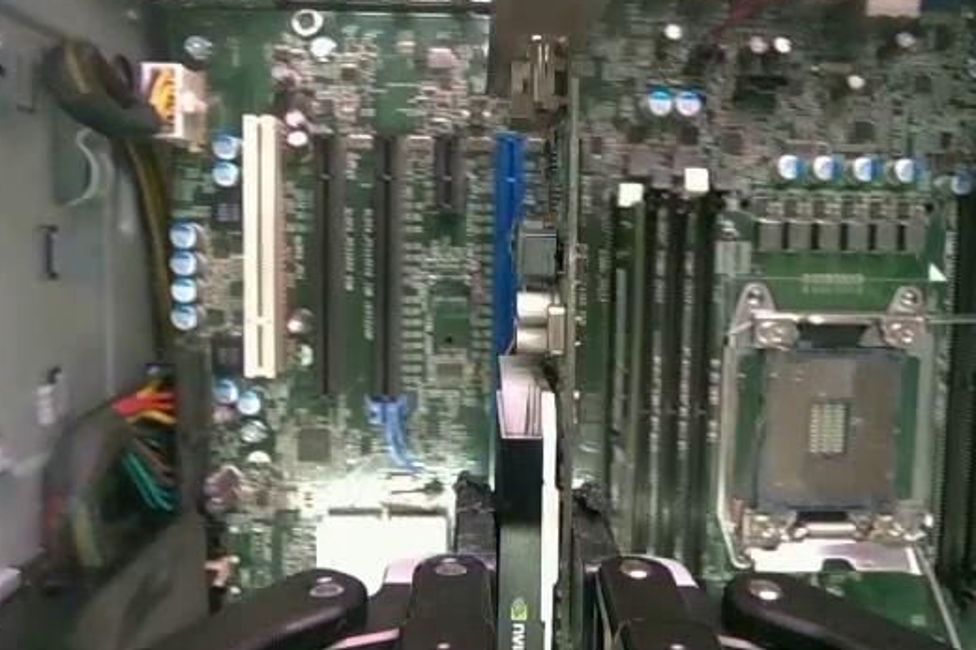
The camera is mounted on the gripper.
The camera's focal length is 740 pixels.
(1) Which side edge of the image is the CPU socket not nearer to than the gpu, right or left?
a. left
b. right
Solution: a
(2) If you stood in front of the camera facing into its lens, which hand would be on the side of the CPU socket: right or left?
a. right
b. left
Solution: b
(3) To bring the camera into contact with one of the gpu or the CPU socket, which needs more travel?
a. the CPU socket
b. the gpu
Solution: a
